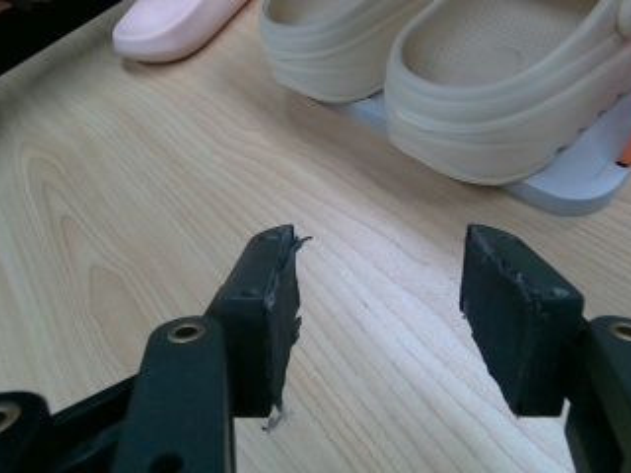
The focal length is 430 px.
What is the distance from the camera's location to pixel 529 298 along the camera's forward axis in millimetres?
70

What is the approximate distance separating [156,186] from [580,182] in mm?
247

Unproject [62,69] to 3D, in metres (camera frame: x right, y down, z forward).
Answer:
(-0.241, -0.159, 0.425)

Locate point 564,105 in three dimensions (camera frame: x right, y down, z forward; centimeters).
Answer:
(10.4, -5.5, 17.1)

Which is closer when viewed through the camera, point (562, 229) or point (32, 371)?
point (562, 229)

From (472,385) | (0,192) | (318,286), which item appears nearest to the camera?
(472,385)

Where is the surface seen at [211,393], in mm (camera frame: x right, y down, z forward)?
(-14, 21, 58)

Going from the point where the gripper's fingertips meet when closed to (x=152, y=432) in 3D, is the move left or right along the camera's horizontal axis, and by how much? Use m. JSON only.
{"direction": "left", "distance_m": 0.036}

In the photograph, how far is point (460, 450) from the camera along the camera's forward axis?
155mm

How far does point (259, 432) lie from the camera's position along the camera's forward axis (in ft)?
0.594

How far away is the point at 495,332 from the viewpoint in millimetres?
83

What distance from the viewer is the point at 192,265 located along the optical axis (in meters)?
0.243

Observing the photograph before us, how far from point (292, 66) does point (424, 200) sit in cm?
10.8

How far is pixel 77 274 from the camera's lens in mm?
264

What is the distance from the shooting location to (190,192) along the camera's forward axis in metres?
0.276

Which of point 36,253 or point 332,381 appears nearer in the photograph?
point 332,381

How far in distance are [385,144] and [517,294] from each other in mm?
188

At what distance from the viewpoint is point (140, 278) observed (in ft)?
0.815

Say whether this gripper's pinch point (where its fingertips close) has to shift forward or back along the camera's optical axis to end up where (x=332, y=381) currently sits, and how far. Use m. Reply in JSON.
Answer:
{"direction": "forward", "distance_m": 0.072}

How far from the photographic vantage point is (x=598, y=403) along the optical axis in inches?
2.46

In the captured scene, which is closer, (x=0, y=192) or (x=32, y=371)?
(x=32, y=371)

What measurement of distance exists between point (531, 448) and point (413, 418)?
0.142ft

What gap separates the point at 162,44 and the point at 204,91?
0.069 metres

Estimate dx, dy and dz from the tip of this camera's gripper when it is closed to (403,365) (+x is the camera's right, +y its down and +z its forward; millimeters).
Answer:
(20, 48, 66)

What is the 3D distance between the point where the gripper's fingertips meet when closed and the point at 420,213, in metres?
0.113

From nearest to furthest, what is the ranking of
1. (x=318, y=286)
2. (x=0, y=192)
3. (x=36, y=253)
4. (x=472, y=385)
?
(x=472, y=385)
(x=318, y=286)
(x=36, y=253)
(x=0, y=192)

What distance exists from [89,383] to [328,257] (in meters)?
0.134
